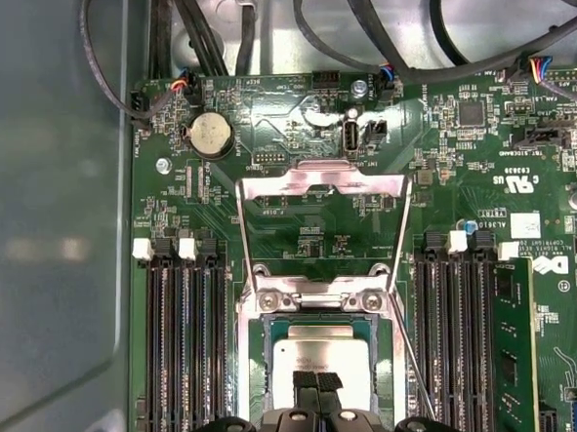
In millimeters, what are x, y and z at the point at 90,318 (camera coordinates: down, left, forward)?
(42, 81, 155)

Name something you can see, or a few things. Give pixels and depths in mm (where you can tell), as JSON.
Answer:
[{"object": "coin battery", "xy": [206, 134], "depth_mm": 182}, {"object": "cpu cover", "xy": [322, 184]}]

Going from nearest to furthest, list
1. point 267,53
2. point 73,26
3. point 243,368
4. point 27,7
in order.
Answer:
point 27,7
point 73,26
point 243,368
point 267,53

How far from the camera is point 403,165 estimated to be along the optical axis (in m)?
0.181

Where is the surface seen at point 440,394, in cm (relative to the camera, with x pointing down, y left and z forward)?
(8.0, -6.8, 17.0)

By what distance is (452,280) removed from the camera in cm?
17.2

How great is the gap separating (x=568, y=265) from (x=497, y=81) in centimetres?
9.1

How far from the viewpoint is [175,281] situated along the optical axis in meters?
0.179

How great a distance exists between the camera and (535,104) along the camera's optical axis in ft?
0.591

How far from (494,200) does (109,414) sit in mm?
199

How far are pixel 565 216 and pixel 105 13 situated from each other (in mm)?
226

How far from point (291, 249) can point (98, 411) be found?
0.352 ft

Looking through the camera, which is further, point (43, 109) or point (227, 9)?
point (227, 9)

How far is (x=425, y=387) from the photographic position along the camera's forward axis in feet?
0.560

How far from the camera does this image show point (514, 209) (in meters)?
0.177

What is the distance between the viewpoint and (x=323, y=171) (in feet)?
0.428

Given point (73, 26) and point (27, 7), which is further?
point (73, 26)

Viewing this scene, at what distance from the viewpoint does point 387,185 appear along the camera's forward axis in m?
0.136
